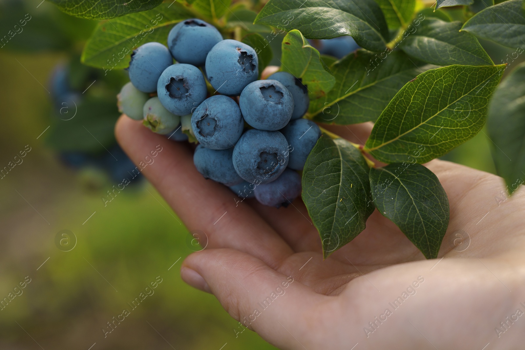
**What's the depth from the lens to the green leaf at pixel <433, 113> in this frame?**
13.4 centimetres.

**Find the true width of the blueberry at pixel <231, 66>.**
1.6 centimetres.

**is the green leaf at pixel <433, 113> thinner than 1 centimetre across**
No.

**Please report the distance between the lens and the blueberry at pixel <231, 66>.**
13.3 centimetres.

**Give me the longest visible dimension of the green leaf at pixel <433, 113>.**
4.5 centimetres.

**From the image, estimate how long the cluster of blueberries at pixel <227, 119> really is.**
6.0 centimetres.

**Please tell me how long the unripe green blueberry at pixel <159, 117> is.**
1.2 centimetres.

